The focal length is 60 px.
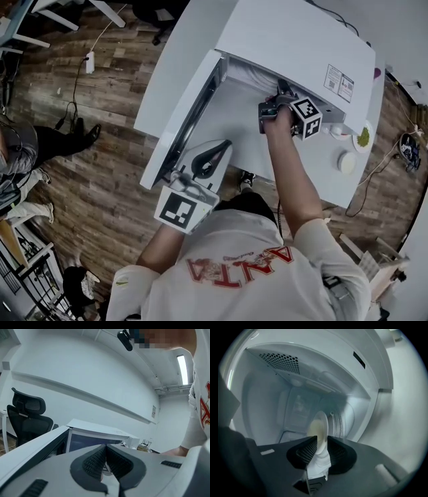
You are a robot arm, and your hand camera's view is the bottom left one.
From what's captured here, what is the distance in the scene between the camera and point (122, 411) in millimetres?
1790

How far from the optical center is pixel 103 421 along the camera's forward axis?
1519mm

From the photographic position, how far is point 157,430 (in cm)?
263.9

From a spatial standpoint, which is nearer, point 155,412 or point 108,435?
point 108,435

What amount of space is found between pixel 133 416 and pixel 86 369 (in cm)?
192.2

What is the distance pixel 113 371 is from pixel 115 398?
724 millimetres

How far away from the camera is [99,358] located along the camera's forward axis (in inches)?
49.44

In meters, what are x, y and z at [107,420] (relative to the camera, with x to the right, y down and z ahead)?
(0.079, 0.196, 1.581)

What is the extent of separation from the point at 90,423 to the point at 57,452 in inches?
12.51

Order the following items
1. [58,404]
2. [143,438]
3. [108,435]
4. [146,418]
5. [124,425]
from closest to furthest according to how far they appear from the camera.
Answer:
[108,435] → [58,404] → [124,425] → [146,418] → [143,438]

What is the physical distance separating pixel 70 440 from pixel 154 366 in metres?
2.995

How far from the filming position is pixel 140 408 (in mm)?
1950

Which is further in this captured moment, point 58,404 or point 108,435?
point 58,404

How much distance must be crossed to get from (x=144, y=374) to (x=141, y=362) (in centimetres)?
57.9

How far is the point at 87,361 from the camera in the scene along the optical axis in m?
1.133

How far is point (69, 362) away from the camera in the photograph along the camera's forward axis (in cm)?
97.4

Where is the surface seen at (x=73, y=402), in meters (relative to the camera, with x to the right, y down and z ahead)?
(-0.663, -0.221, 1.205)

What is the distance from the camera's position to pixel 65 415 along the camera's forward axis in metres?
1.143

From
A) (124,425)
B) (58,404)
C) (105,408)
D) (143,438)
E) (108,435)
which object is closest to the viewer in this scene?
(108,435)

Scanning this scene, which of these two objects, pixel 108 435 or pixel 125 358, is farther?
pixel 125 358

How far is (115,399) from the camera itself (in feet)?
4.869

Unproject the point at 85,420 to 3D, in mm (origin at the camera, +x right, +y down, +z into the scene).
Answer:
(-431, 158, 1329)

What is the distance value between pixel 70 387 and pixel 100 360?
97.4cm
